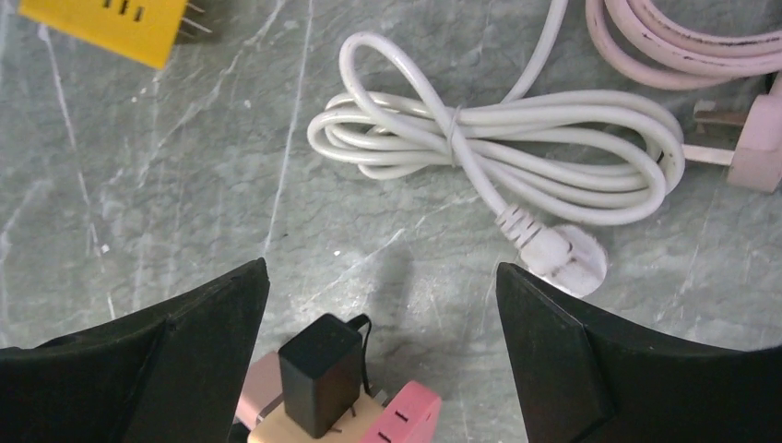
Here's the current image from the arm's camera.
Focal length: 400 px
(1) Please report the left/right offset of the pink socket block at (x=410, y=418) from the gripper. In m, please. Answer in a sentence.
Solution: Relative to the jaws, the side-to-side position of the pink socket block at (x=410, y=418) is 0.012 m right.
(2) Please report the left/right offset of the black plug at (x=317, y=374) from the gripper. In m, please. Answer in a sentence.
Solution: Relative to the jaws, the side-to-side position of the black plug at (x=317, y=374) is 0.030 m left.
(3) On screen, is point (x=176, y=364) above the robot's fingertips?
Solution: No.
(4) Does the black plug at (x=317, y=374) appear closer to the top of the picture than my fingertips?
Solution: No.
